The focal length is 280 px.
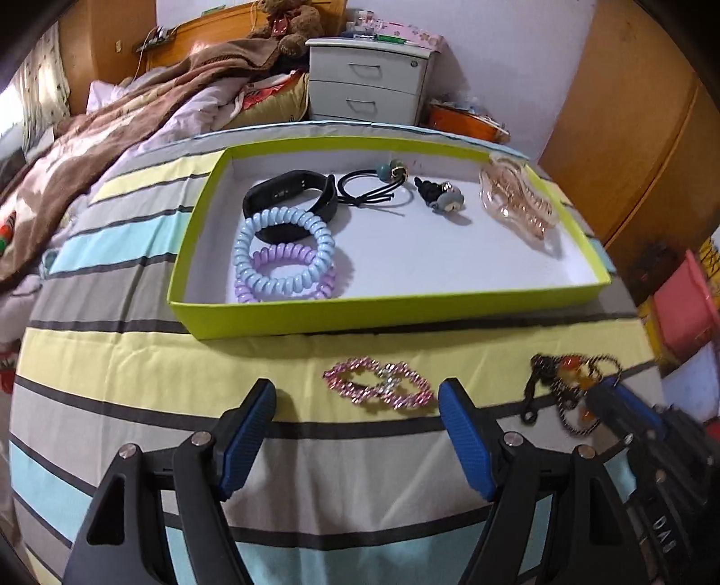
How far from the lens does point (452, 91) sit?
897 mm

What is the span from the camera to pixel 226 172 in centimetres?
17.6

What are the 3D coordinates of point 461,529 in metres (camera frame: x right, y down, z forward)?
(0.049, 0.102, 0.091)

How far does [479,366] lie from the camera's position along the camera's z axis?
0.445ft

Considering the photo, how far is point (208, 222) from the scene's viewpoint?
15.0cm

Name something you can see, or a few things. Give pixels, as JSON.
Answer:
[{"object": "pink crystal bracelet", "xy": [378, 384]}]

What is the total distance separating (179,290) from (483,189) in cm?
23.1

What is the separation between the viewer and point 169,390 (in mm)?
113

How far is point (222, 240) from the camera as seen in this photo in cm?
16.1

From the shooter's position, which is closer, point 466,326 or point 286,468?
point 286,468

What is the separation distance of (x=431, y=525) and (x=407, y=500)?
1.8 cm

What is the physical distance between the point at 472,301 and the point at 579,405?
0.11 meters

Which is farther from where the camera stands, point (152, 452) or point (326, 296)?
point (326, 296)

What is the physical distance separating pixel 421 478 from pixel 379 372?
5.4cm

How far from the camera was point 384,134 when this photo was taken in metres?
0.27

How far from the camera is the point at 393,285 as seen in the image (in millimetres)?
154

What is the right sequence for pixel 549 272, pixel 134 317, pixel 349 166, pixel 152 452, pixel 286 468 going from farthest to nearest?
pixel 349 166 > pixel 549 272 > pixel 134 317 > pixel 286 468 > pixel 152 452

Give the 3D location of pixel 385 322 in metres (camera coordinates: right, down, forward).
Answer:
(0.015, 0.006, 0.135)
